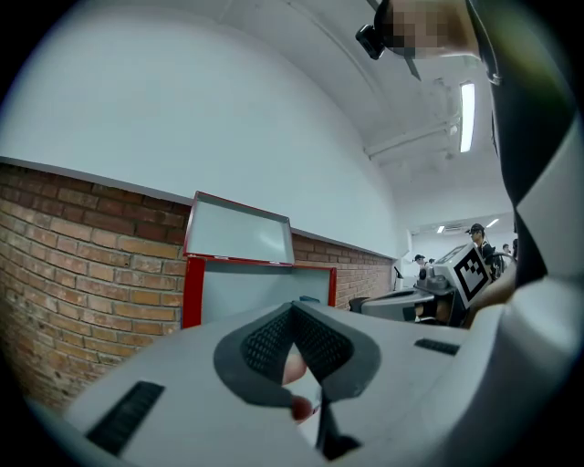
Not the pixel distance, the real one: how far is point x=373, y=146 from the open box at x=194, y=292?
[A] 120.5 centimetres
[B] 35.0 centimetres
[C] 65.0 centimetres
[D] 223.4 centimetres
D
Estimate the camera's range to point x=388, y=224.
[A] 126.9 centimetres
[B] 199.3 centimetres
B
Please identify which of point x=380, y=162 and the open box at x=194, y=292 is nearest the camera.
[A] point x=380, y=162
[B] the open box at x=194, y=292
B
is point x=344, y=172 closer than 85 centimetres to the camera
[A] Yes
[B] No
B
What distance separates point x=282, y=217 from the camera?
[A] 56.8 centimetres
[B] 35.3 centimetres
A
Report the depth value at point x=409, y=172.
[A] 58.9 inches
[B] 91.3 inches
B
